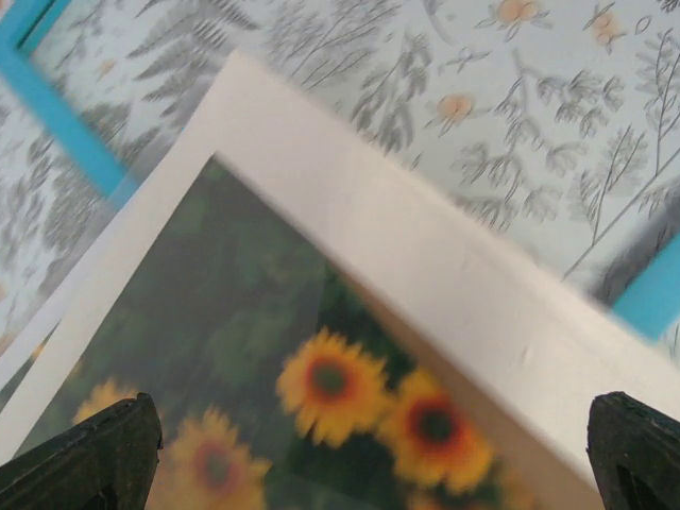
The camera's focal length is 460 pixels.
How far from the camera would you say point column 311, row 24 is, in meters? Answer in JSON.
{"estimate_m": 0.267}
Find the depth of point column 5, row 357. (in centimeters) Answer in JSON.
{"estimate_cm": 28.8}
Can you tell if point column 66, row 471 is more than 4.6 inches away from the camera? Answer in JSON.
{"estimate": false}
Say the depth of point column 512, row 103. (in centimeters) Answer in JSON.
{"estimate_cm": 22.0}
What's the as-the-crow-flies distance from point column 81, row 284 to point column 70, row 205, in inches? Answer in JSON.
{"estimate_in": 2.9}
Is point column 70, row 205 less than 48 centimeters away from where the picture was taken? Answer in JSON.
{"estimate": true}
